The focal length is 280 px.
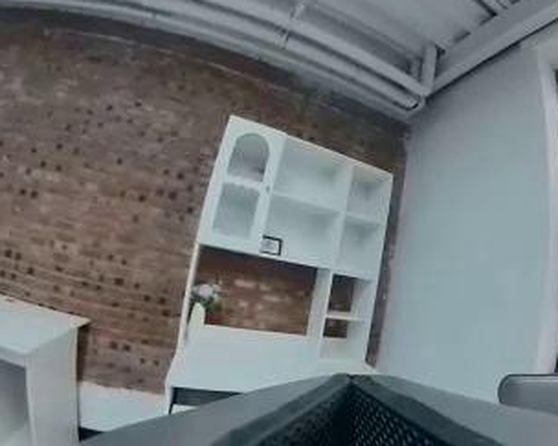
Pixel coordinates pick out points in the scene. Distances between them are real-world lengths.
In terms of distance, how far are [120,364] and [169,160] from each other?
1.169m

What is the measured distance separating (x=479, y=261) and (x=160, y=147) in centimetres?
189.3

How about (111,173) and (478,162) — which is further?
(111,173)

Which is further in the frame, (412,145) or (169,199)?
(412,145)

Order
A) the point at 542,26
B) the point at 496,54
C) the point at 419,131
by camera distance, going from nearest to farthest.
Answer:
1. the point at 542,26
2. the point at 496,54
3. the point at 419,131

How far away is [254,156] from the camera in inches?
57.98

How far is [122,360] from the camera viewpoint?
1417mm

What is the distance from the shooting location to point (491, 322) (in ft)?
3.399

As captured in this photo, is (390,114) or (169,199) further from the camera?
(390,114)

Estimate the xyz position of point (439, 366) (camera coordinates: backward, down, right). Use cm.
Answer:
(-126.2, 81.9, 86.9)

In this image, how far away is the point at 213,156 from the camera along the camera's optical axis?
65.99 inches

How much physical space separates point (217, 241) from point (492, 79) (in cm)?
186.7

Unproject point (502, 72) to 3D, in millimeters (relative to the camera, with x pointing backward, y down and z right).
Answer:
(-1227, -967, 1299)

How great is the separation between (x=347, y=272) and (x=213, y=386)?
885 millimetres

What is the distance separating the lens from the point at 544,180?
91.0cm

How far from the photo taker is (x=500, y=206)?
1.130 m

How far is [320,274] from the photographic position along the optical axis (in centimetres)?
160.8

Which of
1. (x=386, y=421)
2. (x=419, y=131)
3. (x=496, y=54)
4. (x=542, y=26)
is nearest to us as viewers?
(x=386, y=421)

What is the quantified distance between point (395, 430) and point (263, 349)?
152.5 centimetres

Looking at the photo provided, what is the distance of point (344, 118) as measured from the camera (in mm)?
1929

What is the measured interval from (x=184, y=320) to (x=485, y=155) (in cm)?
182.8

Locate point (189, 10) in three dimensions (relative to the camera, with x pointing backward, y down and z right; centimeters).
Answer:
(-143.9, -123.2, -57.6)

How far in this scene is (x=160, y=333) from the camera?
149.1 centimetres
